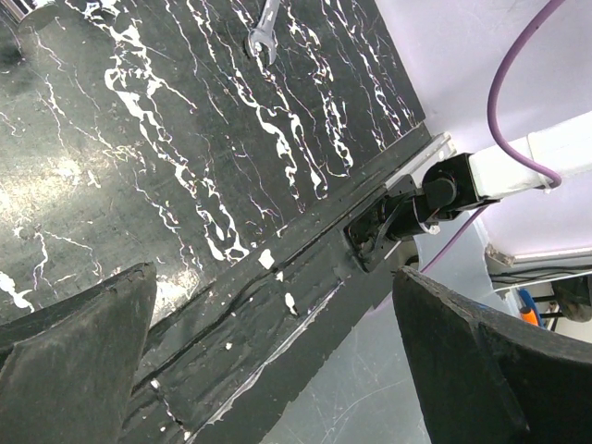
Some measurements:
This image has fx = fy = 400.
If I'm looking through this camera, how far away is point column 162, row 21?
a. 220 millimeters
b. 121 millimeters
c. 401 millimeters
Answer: c.
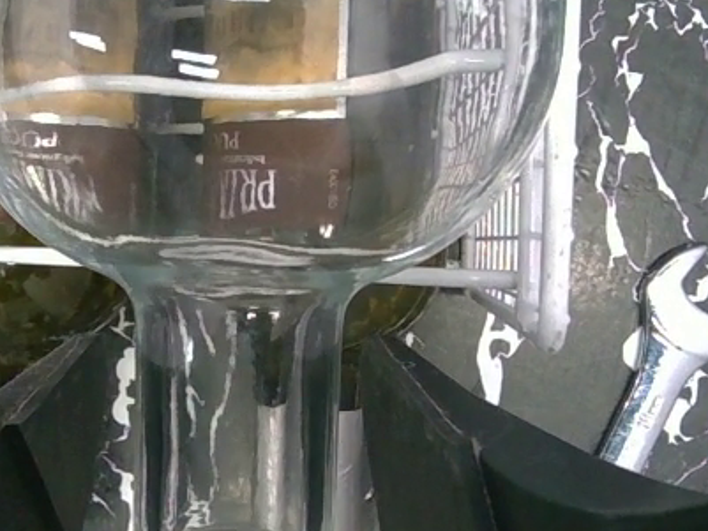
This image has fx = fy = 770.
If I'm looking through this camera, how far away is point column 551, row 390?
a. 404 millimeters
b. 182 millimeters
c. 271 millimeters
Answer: c.
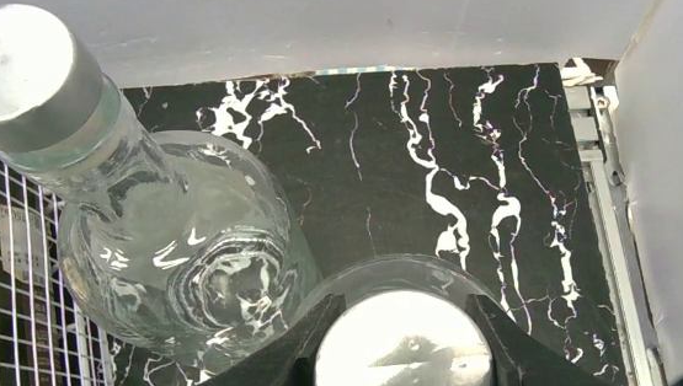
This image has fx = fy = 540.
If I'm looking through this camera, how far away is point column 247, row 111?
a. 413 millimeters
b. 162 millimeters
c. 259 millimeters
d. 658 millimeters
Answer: a.
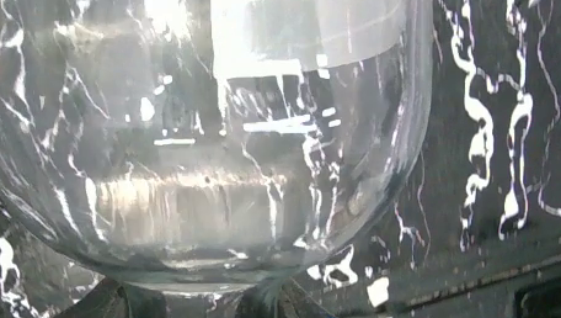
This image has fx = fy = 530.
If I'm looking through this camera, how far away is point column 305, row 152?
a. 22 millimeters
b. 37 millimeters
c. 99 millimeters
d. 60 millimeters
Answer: c.
